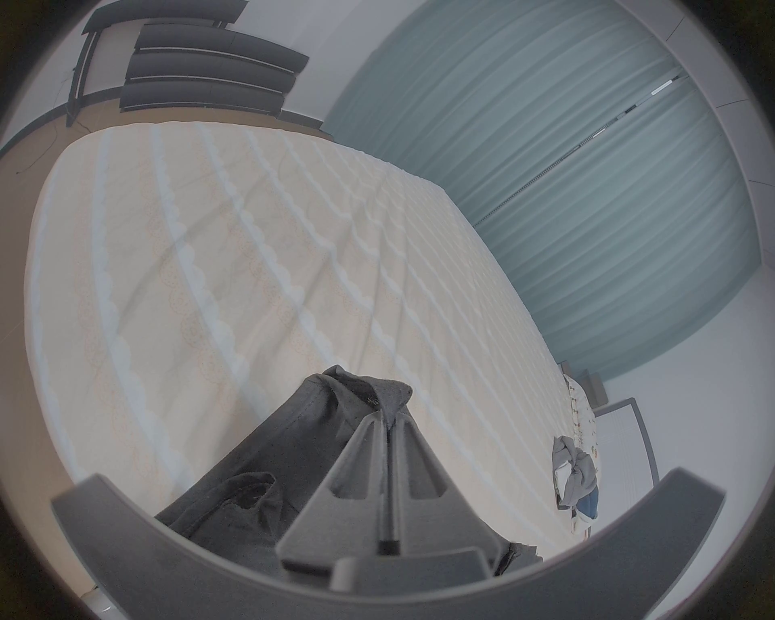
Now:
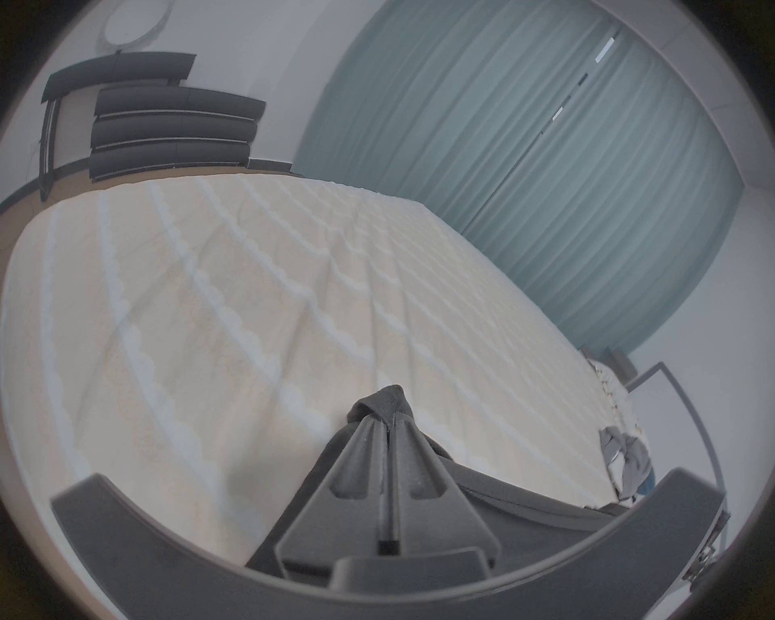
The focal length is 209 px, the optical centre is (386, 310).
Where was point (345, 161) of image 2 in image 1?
[376, 130]
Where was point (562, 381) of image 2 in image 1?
[531, 381]
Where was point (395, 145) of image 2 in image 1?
[429, 126]
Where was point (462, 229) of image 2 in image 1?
[476, 222]
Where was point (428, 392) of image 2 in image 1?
[409, 345]
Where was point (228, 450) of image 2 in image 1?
[255, 347]
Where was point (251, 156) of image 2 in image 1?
[283, 107]
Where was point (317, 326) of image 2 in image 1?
[334, 274]
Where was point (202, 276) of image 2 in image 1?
[247, 216]
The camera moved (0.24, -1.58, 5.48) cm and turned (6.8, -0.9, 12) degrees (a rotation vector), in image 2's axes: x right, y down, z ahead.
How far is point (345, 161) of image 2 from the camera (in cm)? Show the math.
Match in image 1: (376, 130)
Lens distortion: too large to triangulate
Depth by eye ≈ 154.8 cm
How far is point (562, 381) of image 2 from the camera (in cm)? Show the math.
Match in image 1: (531, 381)
Lens distortion: too large to triangulate
Depth by eye ≈ 46.7 cm
